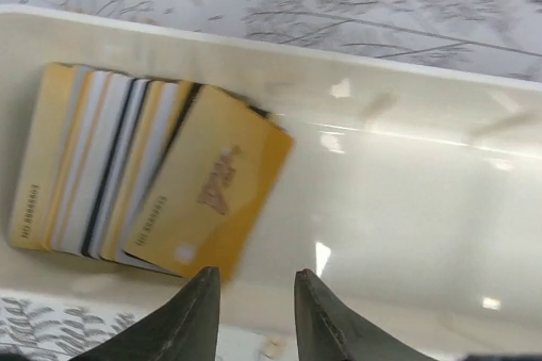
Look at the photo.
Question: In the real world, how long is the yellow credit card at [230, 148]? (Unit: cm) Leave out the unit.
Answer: 8.5

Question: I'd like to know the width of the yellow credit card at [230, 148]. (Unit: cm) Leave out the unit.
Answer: 5.2

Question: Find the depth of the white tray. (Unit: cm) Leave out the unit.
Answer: 23.1

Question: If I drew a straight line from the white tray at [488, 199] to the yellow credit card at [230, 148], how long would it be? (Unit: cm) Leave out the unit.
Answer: 13.2

